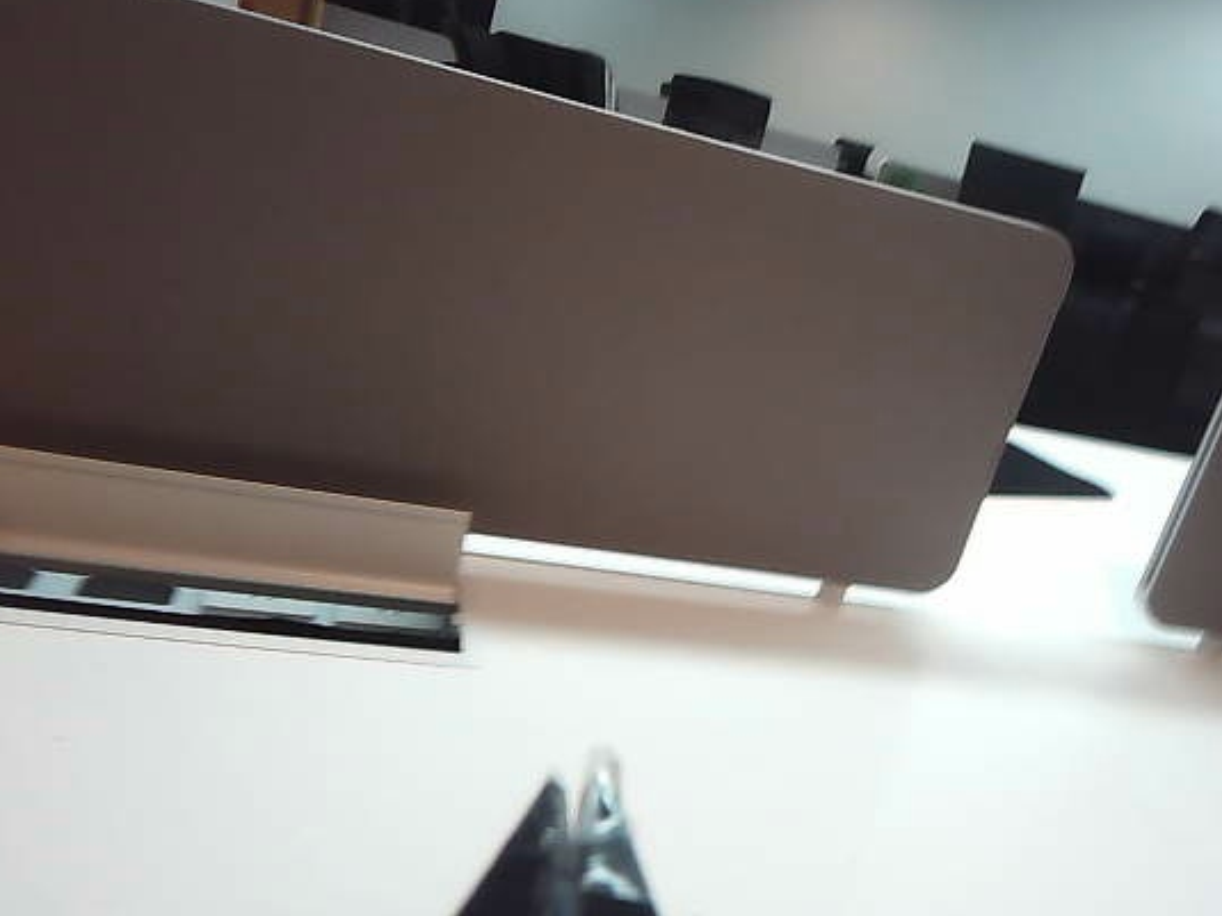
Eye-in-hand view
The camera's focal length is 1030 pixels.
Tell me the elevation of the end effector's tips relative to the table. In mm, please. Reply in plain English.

I'd estimate 301 millimeters.

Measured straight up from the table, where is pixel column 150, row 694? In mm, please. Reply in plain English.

It's 0 millimeters up.

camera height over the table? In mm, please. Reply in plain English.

It's 365 millimeters up.

